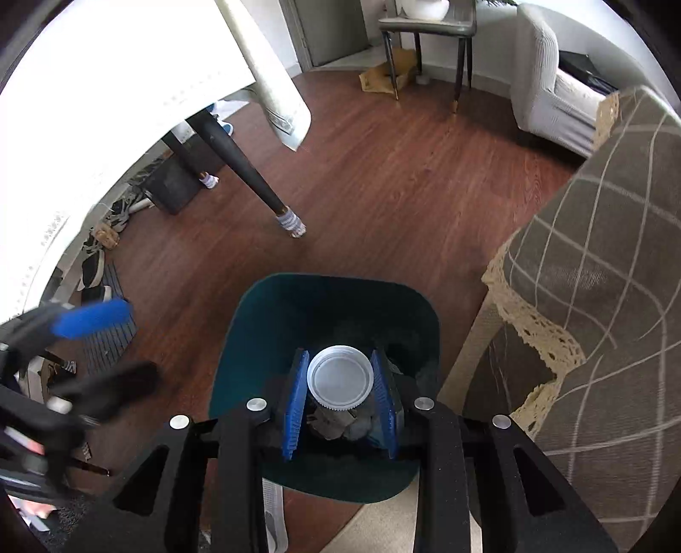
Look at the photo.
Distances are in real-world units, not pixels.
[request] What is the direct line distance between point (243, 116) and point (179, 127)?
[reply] Around 69.5cm
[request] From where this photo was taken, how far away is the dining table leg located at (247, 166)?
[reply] Around 47.5cm
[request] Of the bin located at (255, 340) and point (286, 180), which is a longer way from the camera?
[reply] Point (286, 180)
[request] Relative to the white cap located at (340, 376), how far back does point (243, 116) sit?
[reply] Around 111.9cm
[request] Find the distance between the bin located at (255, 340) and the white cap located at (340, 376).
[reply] Around 22.5cm
